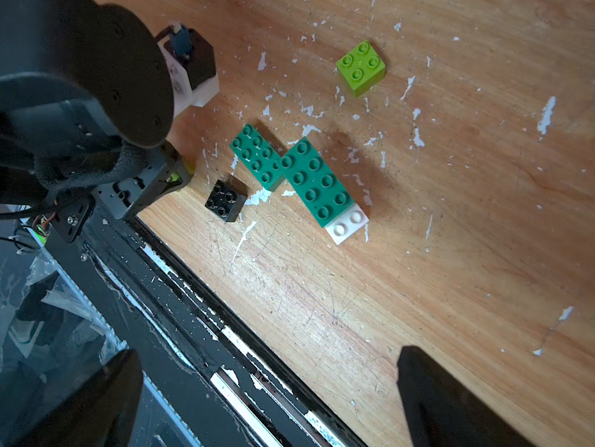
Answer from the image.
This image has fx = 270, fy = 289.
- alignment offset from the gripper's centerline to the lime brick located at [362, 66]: 8.1 cm to the right, 8.5 cm up
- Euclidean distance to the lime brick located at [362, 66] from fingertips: 24.0 cm
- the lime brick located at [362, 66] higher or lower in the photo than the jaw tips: higher
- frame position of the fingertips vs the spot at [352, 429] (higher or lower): higher
